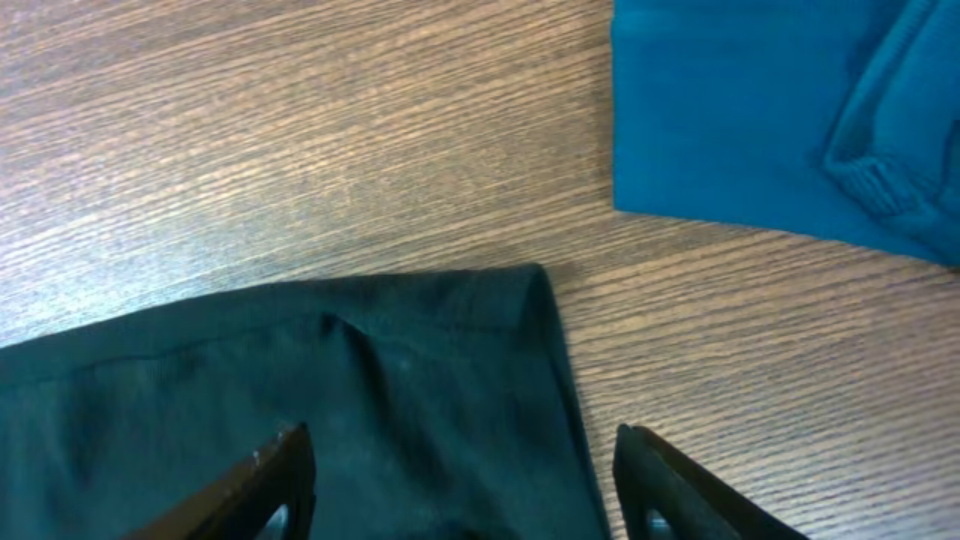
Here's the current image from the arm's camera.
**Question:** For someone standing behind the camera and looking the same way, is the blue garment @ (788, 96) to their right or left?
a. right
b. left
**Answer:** a

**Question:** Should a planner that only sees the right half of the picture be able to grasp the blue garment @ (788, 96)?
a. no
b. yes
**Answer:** b

